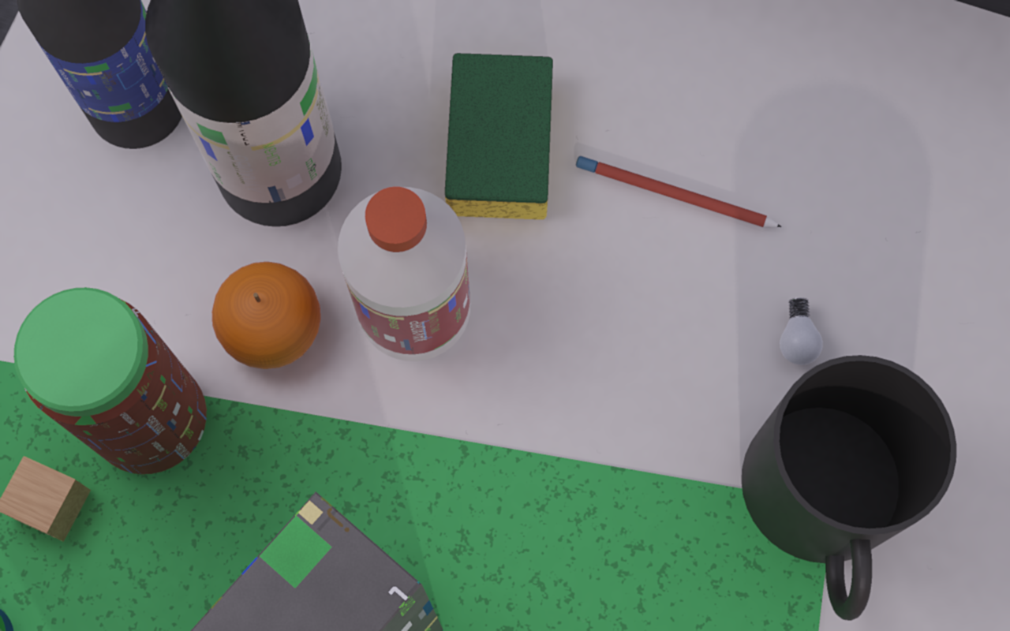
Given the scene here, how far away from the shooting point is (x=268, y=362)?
83.2 centimetres

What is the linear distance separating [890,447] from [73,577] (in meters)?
0.464

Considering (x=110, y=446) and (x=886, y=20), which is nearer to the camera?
(x=110, y=446)

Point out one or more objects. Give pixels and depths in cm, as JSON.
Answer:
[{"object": "jar", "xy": [110, 380], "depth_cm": 70.6}, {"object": "pen", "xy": [675, 192], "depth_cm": 89.0}]

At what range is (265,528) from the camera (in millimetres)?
838

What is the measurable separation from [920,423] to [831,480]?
78mm

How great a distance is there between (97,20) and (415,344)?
9.50 inches

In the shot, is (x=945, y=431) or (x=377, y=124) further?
(x=377, y=124)

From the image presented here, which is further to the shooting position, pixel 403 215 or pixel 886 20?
pixel 886 20

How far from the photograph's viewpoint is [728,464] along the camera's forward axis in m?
0.849

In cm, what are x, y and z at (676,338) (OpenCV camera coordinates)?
(10.0, 1.4, 87.1)

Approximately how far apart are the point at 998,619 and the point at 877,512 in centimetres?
8.7

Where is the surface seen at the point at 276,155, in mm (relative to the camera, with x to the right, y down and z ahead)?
(-122, -85, 796)

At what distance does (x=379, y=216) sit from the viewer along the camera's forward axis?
0.731 m

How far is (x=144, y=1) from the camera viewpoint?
0.936m

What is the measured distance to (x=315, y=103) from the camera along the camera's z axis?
791 mm

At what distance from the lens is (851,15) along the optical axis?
93.2 centimetres

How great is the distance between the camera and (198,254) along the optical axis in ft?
2.910
